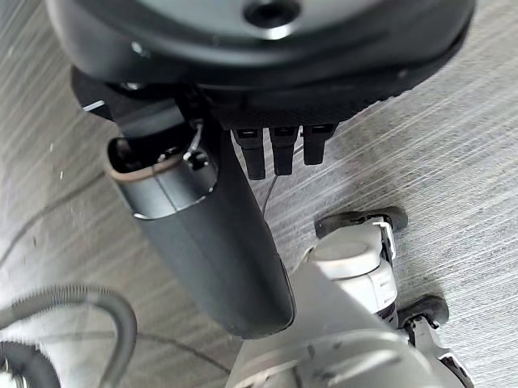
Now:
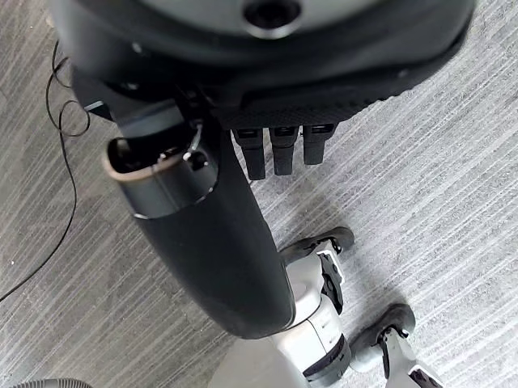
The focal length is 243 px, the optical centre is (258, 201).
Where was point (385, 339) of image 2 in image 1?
[413, 325]
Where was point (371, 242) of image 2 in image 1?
[424, 230]
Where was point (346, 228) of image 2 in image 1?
[402, 209]
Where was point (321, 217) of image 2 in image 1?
[377, 192]
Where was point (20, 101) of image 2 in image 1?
hidden
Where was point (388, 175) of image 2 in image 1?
[467, 162]
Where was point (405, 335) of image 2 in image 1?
[435, 326]
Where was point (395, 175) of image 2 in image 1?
[474, 164]
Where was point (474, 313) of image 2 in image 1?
[512, 322]
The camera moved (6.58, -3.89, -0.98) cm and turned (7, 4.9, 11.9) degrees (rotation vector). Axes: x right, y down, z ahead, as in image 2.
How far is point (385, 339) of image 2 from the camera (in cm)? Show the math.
Same point in image 1: (413, 325)
Lens distortion: small
Without the rotation = (413, 325) rotated by (-7, -4.9, -11.9) degrees = (419, 323)
Disparity in x = 419 - 385 = 34 px
Pixels from centre = 419 - 258 = 161 px
Depth = (focal length × move right - pixels from centre × move ahead) / disparity = (243 × 6.58 - 161 × (-0.98)) / 34 = (1598.94 - (-157.78)) / 34 = 1756.72 / 34 = 51.7 cm
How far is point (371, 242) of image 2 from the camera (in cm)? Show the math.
Same point in image 1: (424, 230)
Lens distortion: small
Without the rotation = (424, 230) rotated by (-7, -4.9, -11.9) degrees = (402, 226)
Disparity in x = 402 - 371 = 31 px
Pixels from centre = 402 - 258 = 144 px
Depth = (focal length × move right - pixels from centre × move ahead) / disparity = (243 × 6.58 - 144 × (-0.98)) / 31 = (1598.94 - (-141.12)) / 31 = 1740.06 / 31 = 56.1 cm
